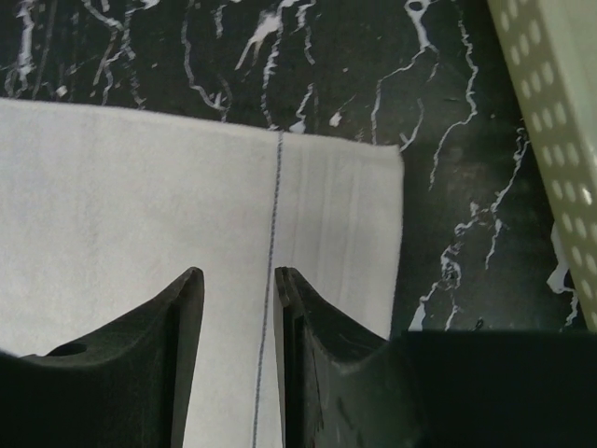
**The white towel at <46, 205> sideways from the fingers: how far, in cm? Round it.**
left: 14 cm

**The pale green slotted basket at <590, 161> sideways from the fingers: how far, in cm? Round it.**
right: 11 cm

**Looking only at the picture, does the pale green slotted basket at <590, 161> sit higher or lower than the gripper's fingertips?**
higher

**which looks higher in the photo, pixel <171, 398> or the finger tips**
the finger tips

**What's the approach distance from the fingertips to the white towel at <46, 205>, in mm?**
approximately 120 mm

